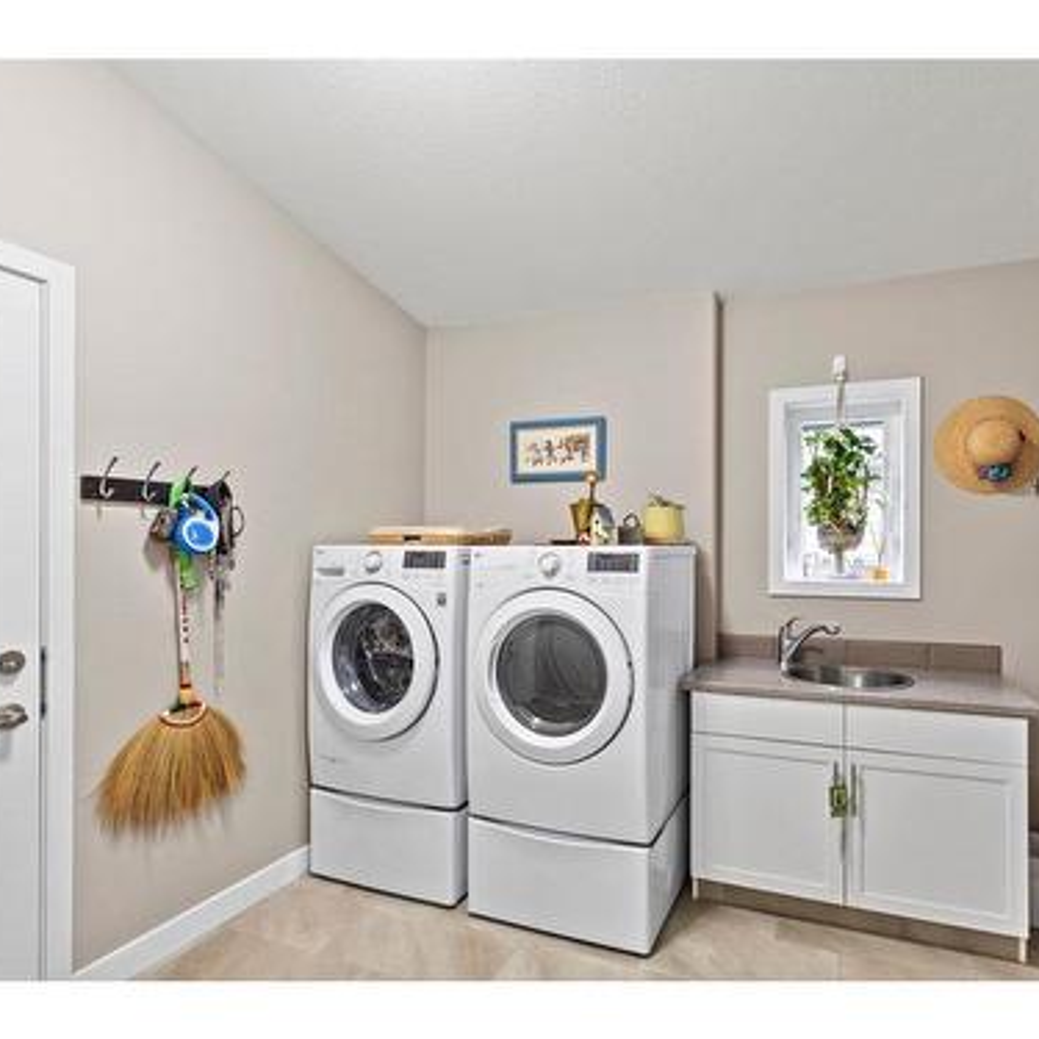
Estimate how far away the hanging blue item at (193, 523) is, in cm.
200.5
